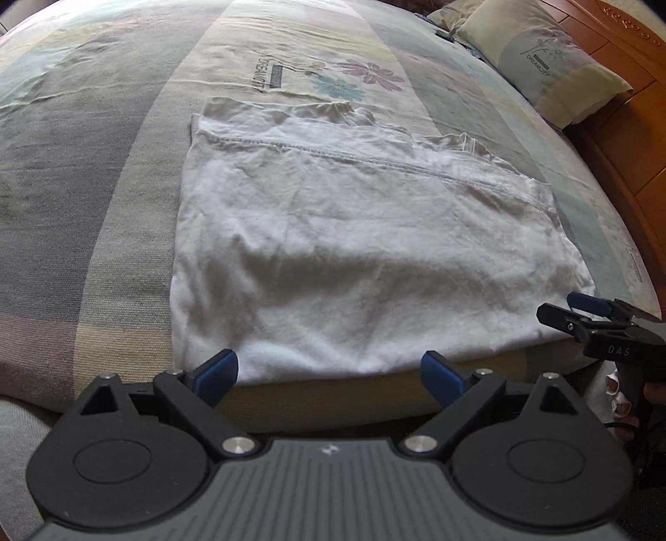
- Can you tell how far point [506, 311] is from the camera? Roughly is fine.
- Somewhere near 23 cm.
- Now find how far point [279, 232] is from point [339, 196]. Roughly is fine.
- About 6 cm apart.
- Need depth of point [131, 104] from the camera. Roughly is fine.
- Looks like 22 cm.
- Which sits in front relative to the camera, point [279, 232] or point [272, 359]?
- Point [272, 359] is in front.
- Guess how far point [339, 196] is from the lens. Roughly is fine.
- Depth: 23 cm.
